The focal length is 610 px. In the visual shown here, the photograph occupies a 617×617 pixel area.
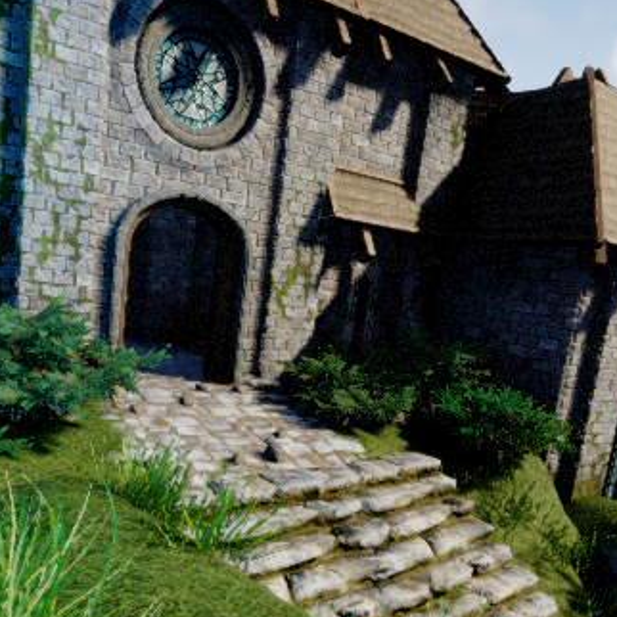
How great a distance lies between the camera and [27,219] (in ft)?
26.0

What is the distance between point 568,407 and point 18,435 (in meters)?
8.49

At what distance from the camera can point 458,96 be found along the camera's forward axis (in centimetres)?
1205

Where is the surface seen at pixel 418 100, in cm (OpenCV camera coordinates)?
(193, -363, 1178)

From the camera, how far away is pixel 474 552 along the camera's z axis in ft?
23.9

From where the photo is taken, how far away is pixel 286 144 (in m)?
10.1

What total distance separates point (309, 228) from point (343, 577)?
6094 millimetres

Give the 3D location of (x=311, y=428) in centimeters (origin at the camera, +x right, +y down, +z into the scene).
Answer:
(2, 173, 855)

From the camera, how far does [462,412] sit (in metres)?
9.15

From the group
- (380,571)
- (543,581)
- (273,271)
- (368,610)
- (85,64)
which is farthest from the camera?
(273,271)

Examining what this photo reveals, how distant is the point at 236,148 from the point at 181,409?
407cm

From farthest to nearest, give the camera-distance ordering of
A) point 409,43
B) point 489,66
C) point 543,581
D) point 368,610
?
point 489,66, point 409,43, point 543,581, point 368,610

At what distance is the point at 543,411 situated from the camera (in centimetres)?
1038

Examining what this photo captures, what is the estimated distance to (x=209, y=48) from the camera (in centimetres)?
956

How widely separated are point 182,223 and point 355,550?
10.4 meters

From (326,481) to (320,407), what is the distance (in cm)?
275

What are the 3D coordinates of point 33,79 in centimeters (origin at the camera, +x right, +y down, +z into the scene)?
(-345, -279, 788)

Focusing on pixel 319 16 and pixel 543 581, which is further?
pixel 319 16

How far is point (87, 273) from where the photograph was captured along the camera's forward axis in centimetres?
841

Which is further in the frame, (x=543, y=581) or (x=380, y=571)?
(x=543, y=581)

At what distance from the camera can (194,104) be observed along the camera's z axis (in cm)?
949

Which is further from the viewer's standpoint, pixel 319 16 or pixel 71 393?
pixel 319 16

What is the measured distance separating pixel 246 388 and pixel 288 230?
2.65 metres
